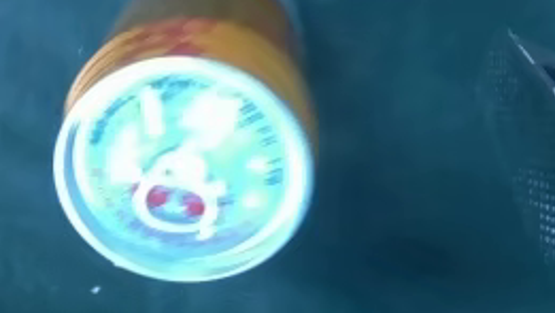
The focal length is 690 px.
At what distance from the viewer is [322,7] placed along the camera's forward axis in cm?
23.2

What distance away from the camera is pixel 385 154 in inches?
10.20

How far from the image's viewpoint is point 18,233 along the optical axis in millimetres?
277

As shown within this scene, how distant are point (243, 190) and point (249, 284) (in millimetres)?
128

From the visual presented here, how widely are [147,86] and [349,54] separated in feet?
0.339

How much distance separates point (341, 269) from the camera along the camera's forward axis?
11.15 inches

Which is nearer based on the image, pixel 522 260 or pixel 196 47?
pixel 196 47

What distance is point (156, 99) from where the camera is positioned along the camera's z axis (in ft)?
0.511

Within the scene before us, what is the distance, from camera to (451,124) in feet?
0.830

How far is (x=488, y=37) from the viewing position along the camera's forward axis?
23.7 cm

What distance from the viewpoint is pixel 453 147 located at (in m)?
0.257

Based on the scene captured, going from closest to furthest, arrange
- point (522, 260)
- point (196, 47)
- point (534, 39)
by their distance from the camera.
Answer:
point (196, 47) → point (534, 39) → point (522, 260)

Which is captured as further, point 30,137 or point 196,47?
point 30,137

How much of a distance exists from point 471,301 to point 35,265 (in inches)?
6.92

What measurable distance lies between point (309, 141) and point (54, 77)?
4.90 inches

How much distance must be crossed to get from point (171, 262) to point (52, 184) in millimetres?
110

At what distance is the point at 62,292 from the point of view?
11.45 inches

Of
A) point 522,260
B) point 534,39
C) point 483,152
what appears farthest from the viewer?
point 522,260

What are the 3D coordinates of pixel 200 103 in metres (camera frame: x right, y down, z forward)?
(-0.018, -0.012, 0.157)

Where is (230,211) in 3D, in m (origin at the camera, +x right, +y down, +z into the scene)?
(-0.012, 0.013, 0.170)

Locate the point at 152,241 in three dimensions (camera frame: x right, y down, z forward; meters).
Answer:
(-0.032, 0.021, 0.175)

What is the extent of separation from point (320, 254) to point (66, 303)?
0.359ft

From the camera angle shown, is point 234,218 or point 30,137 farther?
point 30,137
